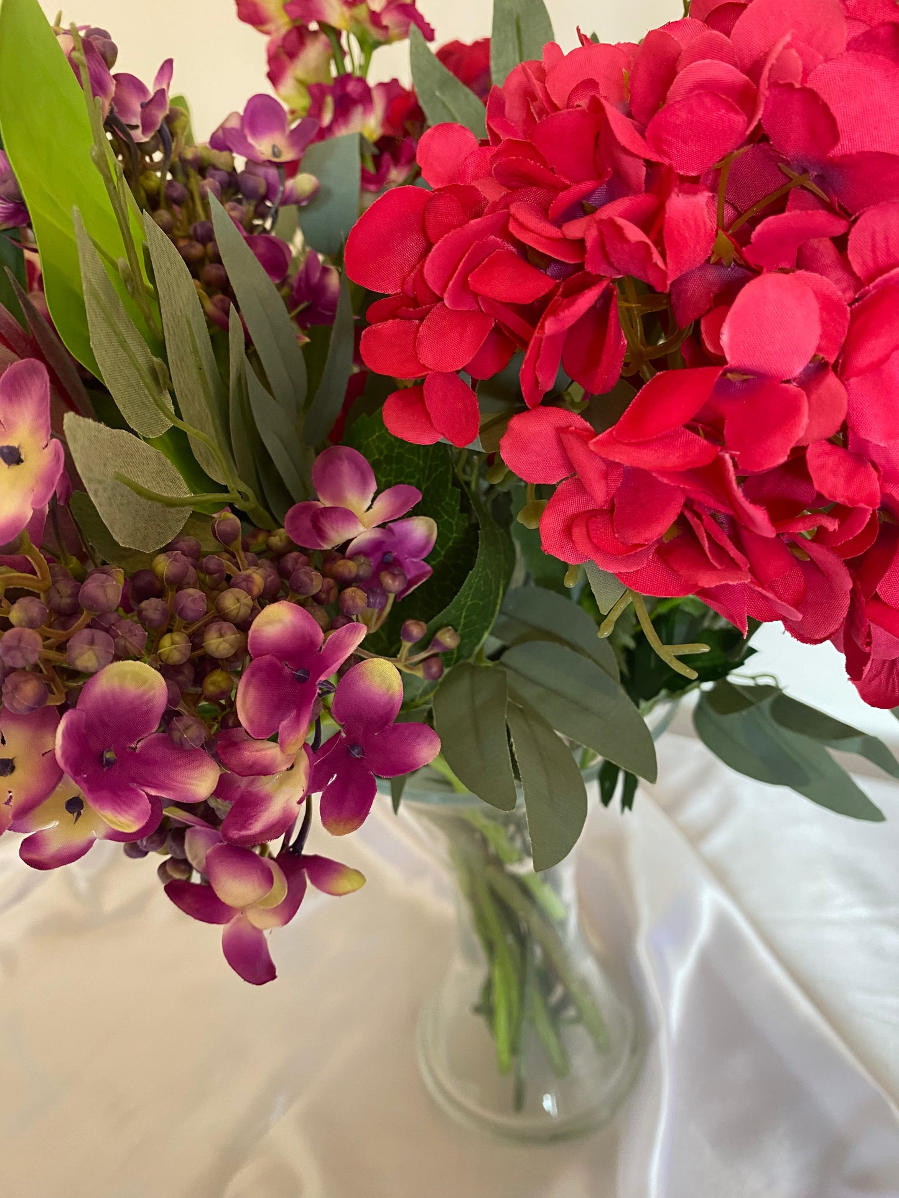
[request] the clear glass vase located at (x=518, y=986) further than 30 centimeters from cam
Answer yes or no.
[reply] yes
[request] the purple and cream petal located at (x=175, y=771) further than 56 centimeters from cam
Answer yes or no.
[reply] no
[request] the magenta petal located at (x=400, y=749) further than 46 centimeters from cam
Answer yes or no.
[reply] no
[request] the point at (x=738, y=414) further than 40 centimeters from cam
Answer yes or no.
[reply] no
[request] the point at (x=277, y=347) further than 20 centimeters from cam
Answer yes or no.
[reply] yes
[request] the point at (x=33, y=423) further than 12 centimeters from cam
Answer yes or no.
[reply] yes
